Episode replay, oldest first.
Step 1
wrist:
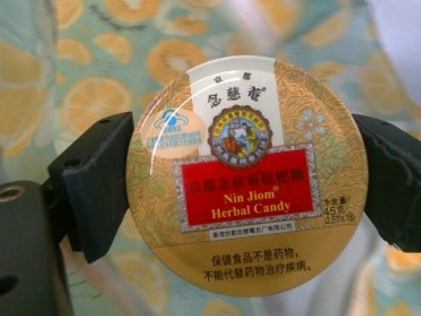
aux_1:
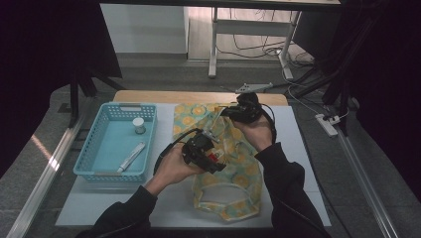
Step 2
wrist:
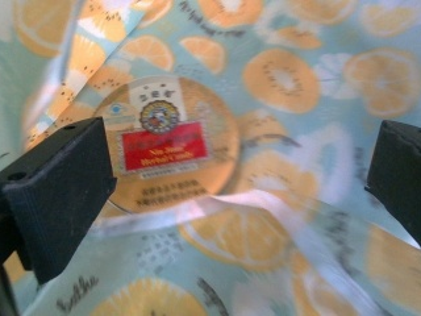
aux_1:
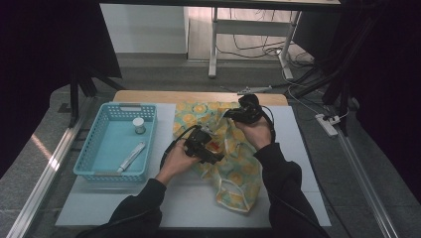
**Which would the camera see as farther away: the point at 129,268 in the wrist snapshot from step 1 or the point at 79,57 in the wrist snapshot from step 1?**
point at 79,57 in the wrist snapshot from step 1

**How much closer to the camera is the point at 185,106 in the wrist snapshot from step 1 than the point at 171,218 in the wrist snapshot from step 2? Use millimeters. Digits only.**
52

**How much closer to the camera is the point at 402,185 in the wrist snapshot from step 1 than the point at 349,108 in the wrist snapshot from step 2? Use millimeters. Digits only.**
102

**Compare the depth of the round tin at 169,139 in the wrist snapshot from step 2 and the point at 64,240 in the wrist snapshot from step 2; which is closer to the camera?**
point at 64,240 in the wrist snapshot from step 2

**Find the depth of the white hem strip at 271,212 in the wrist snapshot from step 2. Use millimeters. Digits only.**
132

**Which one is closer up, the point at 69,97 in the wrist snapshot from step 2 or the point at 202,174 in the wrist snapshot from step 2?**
point at 202,174 in the wrist snapshot from step 2

